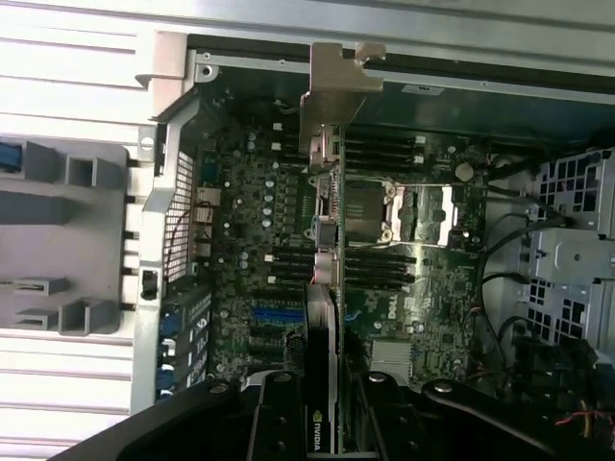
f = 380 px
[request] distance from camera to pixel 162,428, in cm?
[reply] Around 8.1 centimetres.
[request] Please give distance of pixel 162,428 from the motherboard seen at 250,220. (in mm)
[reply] Roughly 326 millimetres.
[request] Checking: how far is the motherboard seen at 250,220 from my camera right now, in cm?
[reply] The motherboard seen at 250,220 sits about 40.1 centimetres away.
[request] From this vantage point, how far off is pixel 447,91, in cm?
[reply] I'd say 27.4 centimetres.
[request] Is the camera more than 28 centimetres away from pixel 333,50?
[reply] No.
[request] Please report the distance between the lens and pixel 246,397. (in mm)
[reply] Close to 103 millimetres.
